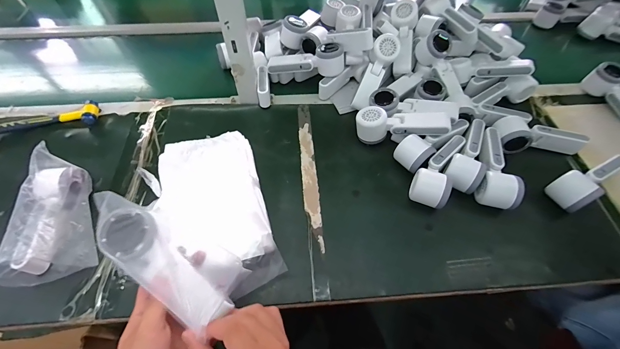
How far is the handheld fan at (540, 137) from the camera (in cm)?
53.9
